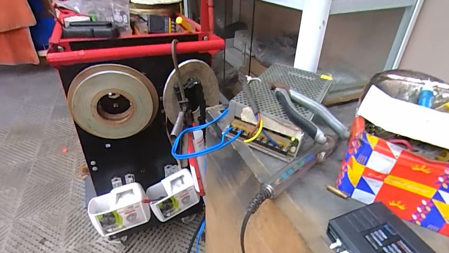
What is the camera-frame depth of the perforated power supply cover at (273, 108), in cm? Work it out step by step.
Opposite edges: (229, 101), (313, 116)
True size across the view: about 14.0 cm
Size in the image = sqrt((313 - 229)^2 + (116 - 101)^2) = 85 px
Focal length: about 260 px
Depth = focal length * true size / size in the image = 260 * 14.0 / 85 = 42.8 cm
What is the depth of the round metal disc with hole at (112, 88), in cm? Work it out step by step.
Opposite edges: (67, 101), (158, 101)
True size across the view: about 21.0 cm
Size in the image = 158 - 67 = 91 px
Depth = focal length * true size / size in the image = 260 * 21.0 / 91 = 60.0 cm
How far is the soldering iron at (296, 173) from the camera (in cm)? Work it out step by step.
Opposite edges: (247, 209), (337, 138)
True size across the view: about 13.8 cm
Size in the image = sqrt((337 - 247)^2 + (209 - 138)^2) = 115 px
Depth = focal length * true size / size in the image = 260 * 13.8 / 115 = 31.2 cm
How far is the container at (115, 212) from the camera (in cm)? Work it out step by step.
Opposite edges: (89, 218), (146, 198)
True size across the view: about 17.4 cm
Size in the image = sqrt((146 - 89)^2 + (218 - 198)^2) = 60 px
Depth = focal length * true size / size in the image = 260 * 17.4 / 60 = 75.4 cm
